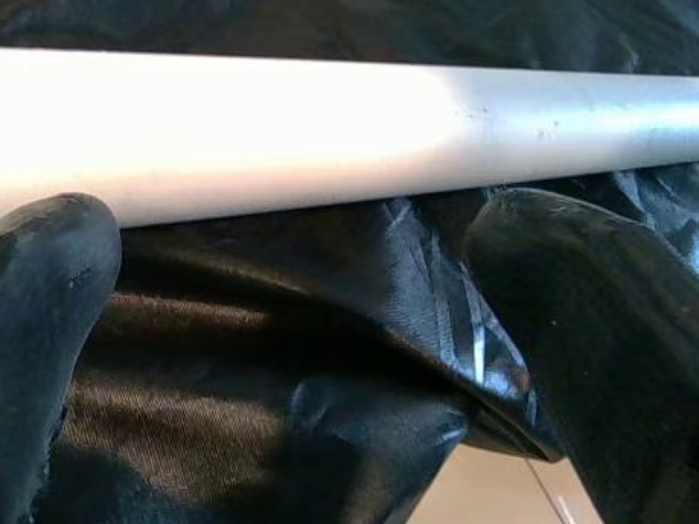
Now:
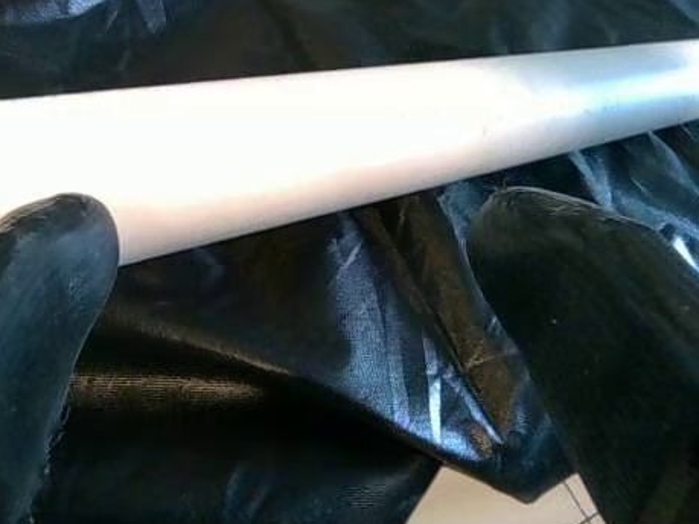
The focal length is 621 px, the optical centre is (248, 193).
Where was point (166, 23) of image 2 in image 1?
[229, 8]
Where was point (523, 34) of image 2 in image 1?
[553, 45]
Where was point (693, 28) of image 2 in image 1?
out of view
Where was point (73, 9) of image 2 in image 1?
out of view
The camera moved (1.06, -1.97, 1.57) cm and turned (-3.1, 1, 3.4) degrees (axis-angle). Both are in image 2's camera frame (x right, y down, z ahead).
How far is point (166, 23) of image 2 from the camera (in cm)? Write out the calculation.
In image 1: (229, 8)
Lens distortion: small
Without the rotation = (229, 8) rotated by (3.1, -1, -3.4) degrees = (206, -28)
Parallax in y = -28 − 23 = -51 px
Pixels from centre = -28 − 193 = -221 px
Depth = (focal length × move down − pixels from centre × move ahead) ÷ parallax = (621 × (-1.97) − (-221) × 1.57) ÷ (-51) = (-1223.37 − (-346.97)) ÷ (-51) = -876.4 ÷ (-51) = 17.2 cm
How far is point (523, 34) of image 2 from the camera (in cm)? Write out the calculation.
In image 1: (553, 45)
Lens distortion: small
Without the rotation = (553, 45) rotated by (3.1, -1, -3.4) degrees = (534, -7)
Parallax in y = -7 − 34 = -41 px
Pixels from centre = -7 − 193 = -200 px
Depth = (focal length × move down − pixels from centre × move ahead) ÷ parallax = (621 × (-1.97) − (-200) × 1.57) ÷ (-41) = (-1223.37 − (-314)) ÷ (-41) = -909.37 ÷ (-41) = 22.2 cm
